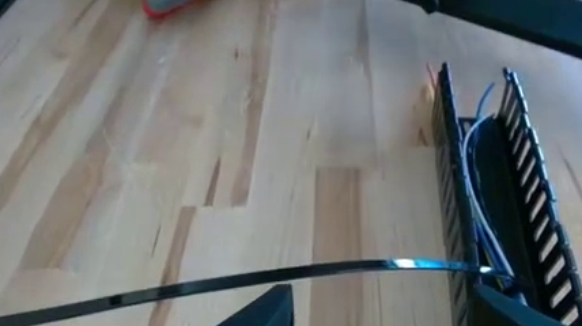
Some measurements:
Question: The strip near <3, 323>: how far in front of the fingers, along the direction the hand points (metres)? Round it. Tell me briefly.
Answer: Roughly 0.11m ahead of the tips.

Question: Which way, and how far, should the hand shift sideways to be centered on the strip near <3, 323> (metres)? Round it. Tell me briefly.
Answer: 0.20m to the left.

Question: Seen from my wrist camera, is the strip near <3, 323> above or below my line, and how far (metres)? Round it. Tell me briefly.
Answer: Approximately 0.08m down.

